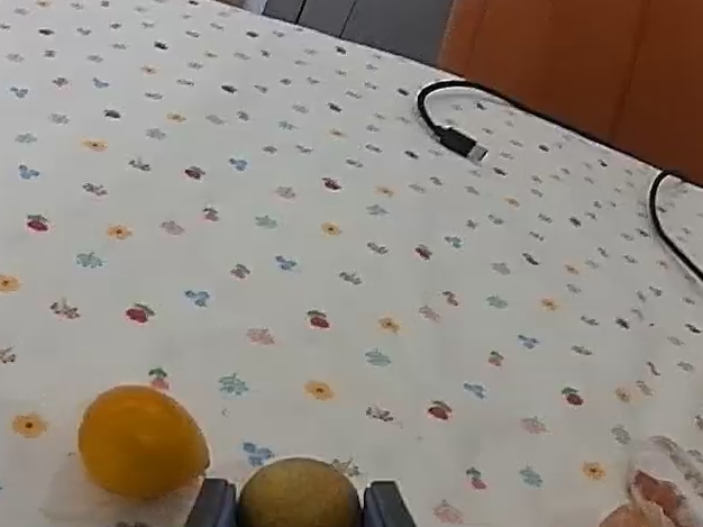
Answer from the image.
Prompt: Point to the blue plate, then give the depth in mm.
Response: I can't find the blue plate in this picture.

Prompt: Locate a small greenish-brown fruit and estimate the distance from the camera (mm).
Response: (299, 526), 138 mm

